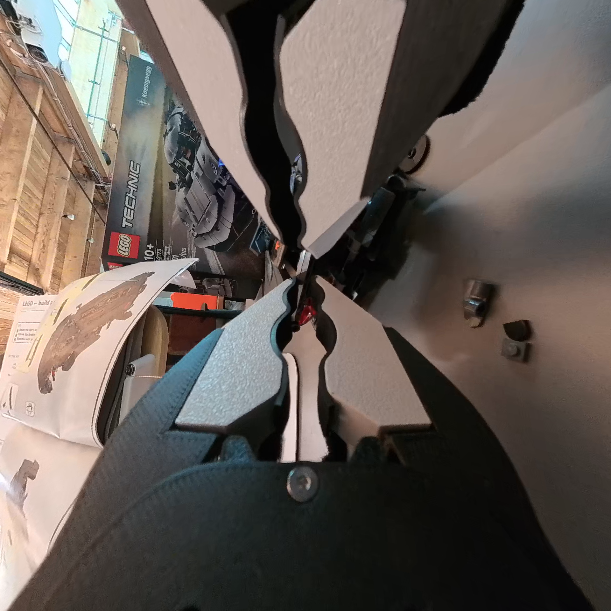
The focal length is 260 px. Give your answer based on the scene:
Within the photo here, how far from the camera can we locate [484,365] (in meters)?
0.119

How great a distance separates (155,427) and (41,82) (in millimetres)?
6259

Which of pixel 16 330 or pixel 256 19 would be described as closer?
pixel 256 19

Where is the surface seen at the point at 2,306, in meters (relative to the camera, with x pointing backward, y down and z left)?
(-3.539, 0.020, 4.181)

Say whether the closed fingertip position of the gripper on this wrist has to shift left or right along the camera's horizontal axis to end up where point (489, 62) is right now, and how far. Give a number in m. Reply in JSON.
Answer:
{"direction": "right", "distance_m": 0.042}

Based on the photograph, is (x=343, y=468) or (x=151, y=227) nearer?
(x=343, y=468)

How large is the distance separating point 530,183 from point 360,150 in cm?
9.4

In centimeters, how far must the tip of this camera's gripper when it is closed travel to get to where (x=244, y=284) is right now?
38.0

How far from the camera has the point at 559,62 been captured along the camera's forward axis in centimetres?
10.3

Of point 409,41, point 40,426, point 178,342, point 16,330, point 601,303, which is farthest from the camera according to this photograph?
point 178,342

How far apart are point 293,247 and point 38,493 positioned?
1.151 ft

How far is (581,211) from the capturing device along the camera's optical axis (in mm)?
93

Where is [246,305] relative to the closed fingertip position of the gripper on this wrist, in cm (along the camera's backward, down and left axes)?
(-48.8, 1.4, 14.7)

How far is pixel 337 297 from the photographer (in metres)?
0.112

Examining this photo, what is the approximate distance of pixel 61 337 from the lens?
0.303 metres

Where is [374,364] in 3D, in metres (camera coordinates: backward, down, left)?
(-0.080, 0.018, -0.021)

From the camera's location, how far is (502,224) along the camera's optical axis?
117mm

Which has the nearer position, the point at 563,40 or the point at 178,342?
the point at 563,40

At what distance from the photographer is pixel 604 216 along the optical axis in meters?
0.088

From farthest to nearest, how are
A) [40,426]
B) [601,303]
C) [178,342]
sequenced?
[178,342], [40,426], [601,303]

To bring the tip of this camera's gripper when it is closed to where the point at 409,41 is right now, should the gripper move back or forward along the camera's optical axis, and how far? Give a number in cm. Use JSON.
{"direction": "back", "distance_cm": 10.9}

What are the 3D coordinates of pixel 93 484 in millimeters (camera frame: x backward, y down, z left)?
(-52, 37, 44)

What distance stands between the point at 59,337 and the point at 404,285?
38.7 cm

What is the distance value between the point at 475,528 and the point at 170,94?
669mm

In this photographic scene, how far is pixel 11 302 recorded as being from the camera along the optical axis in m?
3.651

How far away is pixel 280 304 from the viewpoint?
10.8 cm

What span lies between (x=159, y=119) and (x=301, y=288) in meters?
0.525
